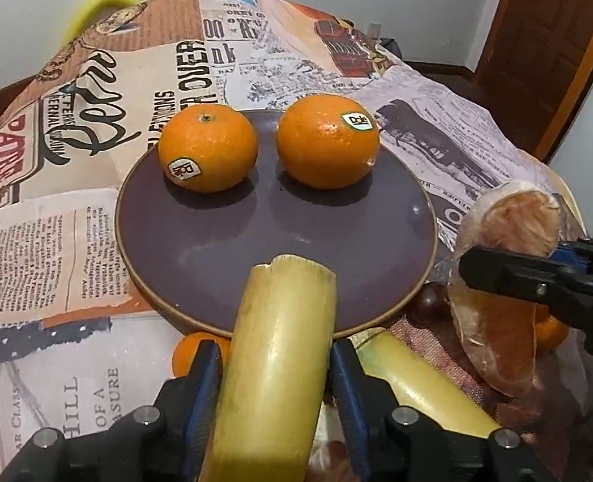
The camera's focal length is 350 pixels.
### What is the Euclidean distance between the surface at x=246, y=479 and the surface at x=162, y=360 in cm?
8.0 cm

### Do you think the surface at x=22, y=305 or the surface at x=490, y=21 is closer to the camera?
The surface at x=22, y=305

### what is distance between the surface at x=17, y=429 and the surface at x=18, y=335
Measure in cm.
5.1 cm

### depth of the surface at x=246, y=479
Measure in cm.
8.3 cm

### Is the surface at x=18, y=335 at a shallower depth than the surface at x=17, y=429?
No

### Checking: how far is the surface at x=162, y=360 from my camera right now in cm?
14.6 cm

